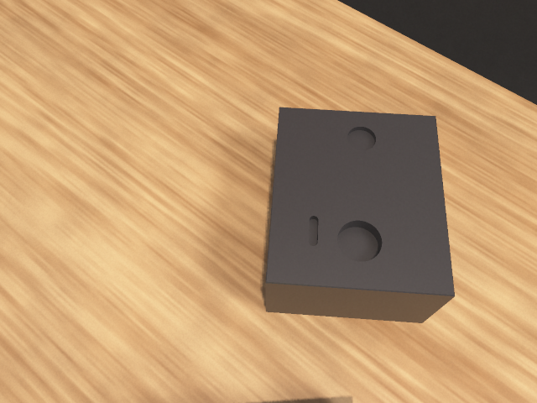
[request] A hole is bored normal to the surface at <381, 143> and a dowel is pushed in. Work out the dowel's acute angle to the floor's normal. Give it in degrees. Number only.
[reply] 0
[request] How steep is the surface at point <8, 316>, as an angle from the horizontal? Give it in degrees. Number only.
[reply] 0
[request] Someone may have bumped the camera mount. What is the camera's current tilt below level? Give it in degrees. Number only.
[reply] 63
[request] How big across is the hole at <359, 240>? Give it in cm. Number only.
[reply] 2
